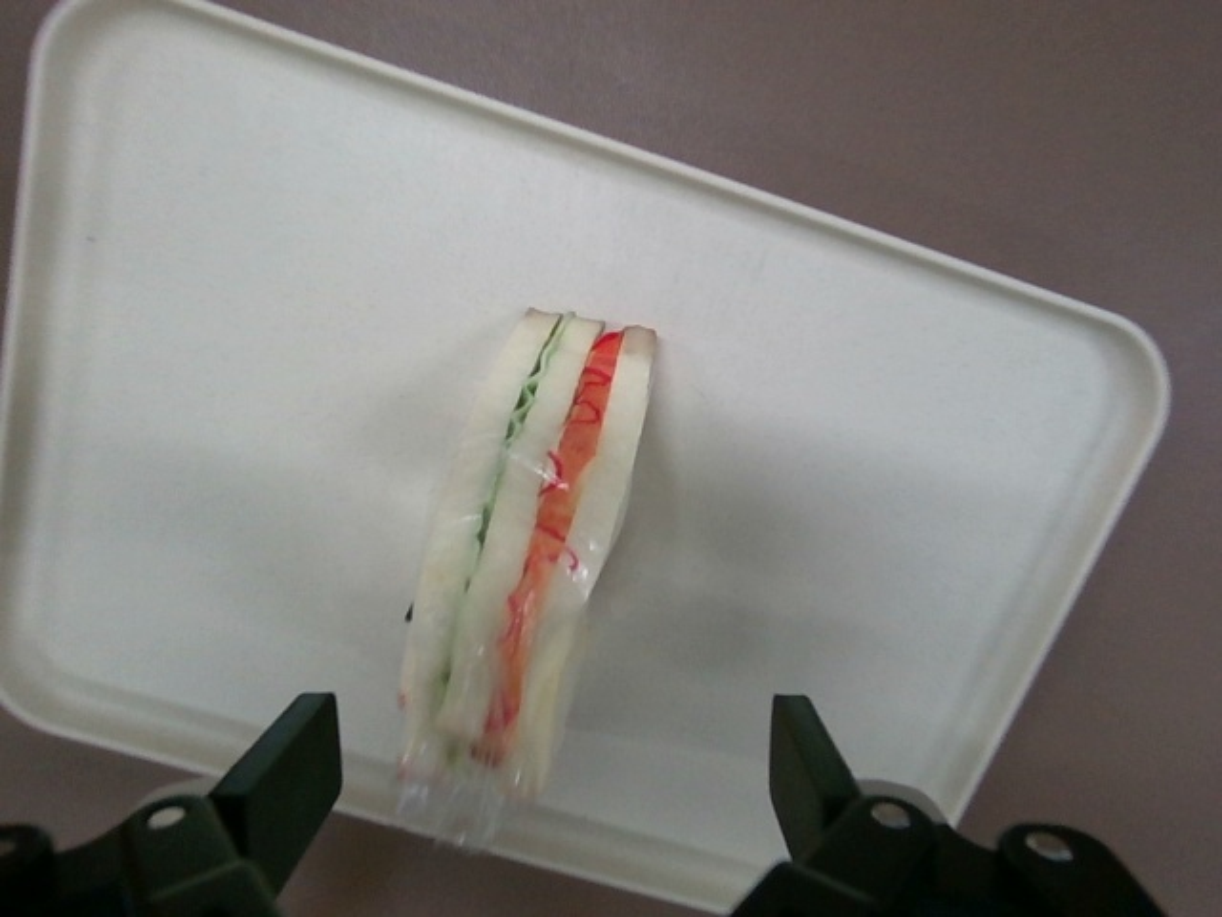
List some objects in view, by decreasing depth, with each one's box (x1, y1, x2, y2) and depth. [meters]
white plastic tray: [0, 0, 1169, 907], 0.249 m
wrapped sandwich: [399, 311, 655, 842], 0.203 m

